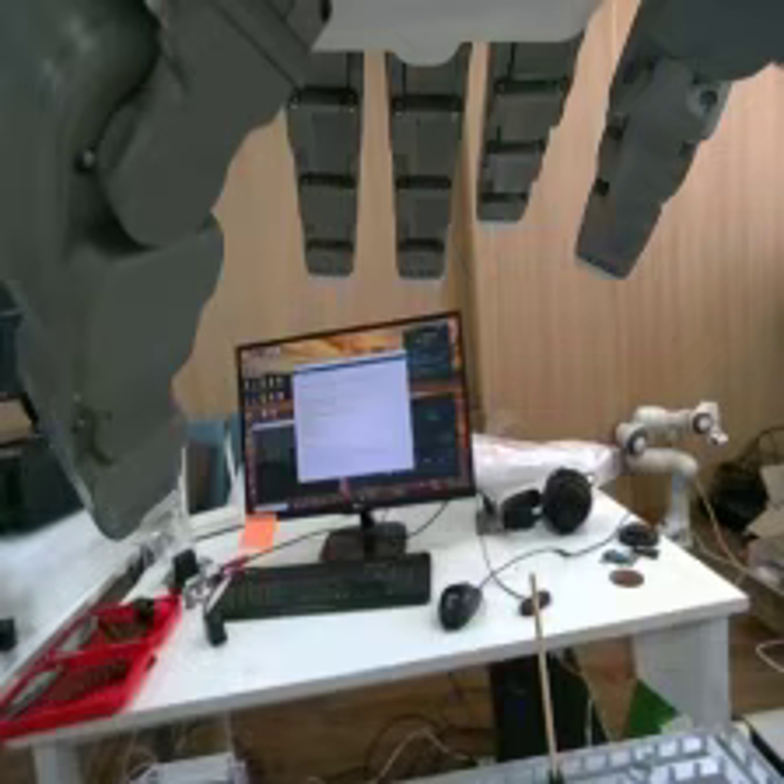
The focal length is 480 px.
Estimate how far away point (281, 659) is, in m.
0.791
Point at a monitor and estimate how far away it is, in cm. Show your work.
Position in the image: (362, 421)
Endpoints: (244, 432), (467, 413)
Size in pixels = √((467 − 244)² + (432 − 413)²) = 224 px
Actual size ≈ 52.1 cm
Depth = focal length × actual size ÷ size in pixels = 480 × 52.1 ÷ 224 = 111.6 cm
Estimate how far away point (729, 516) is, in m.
2.719
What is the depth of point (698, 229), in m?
2.672
